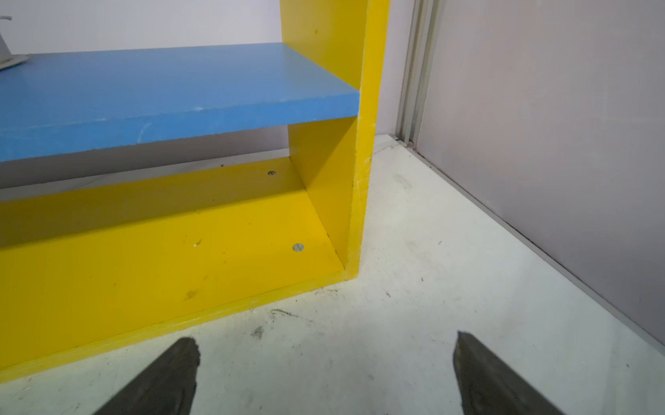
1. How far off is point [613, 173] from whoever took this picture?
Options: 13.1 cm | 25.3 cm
25.3 cm
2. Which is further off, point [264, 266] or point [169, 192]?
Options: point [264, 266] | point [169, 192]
point [169, 192]
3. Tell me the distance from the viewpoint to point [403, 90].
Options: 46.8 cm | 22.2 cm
46.8 cm
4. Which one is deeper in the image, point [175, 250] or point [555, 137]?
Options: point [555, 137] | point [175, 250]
point [555, 137]
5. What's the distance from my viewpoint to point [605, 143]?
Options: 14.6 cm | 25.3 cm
25.3 cm
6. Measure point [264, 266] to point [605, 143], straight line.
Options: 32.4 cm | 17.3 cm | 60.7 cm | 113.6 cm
32.4 cm
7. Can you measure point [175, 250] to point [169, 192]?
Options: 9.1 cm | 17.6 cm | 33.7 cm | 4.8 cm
9.1 cm
